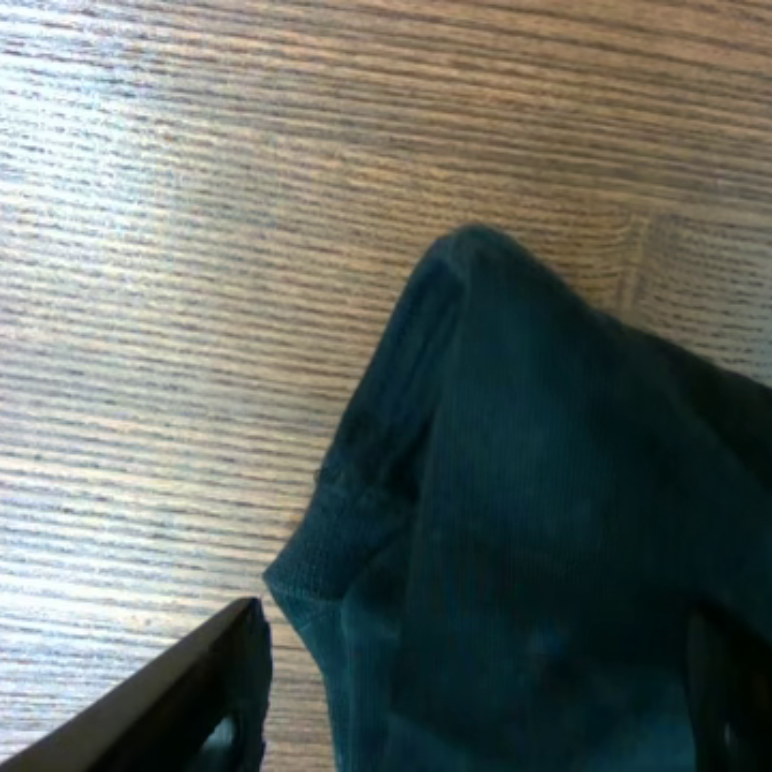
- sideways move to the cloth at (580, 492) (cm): right by 1.7
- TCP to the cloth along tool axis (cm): 2.5
